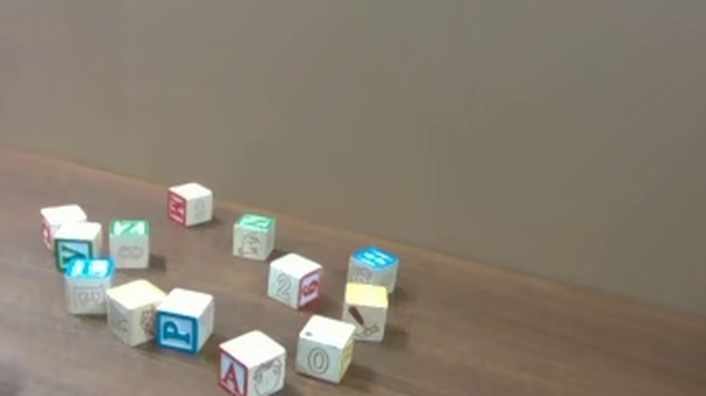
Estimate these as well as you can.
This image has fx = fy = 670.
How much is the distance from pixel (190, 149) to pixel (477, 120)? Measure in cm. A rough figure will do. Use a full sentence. The Euclidean distance from pixel (190, 149) to pixel (477, 120) measures 30cm.
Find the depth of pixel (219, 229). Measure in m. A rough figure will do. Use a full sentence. The distance from the camera to pixel (219, 229) is 0.63m.
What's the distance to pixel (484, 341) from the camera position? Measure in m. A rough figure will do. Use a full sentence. The camera sees pixel (484, 341) at a depth of 0.50m.
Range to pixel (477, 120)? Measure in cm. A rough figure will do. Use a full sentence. Seen from the camera, pixel (477, 120) lies at a depth of 60cm.
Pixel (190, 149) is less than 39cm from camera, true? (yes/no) No.
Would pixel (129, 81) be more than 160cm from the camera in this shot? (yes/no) No.
